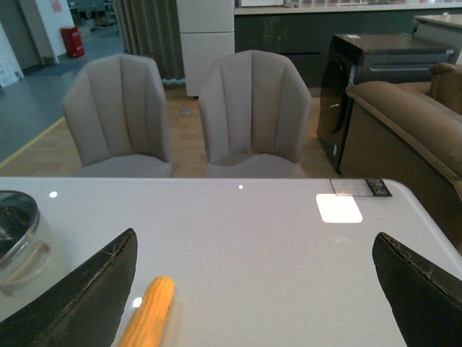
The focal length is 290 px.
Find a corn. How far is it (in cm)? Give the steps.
Pixel: (149, 314)
Edges: (137, 309), (166, 322)
Apparent size = sqrt((166 - 137)^2 + (322 - 309)^2) = 32 px
Actual size: about 4.4 cm
Depth = focal length * actual size / apparent size = 290 * 4.4 / 32 = 39.9 cm
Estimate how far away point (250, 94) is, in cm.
119.3
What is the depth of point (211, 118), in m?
1.195
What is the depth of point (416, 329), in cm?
8.0
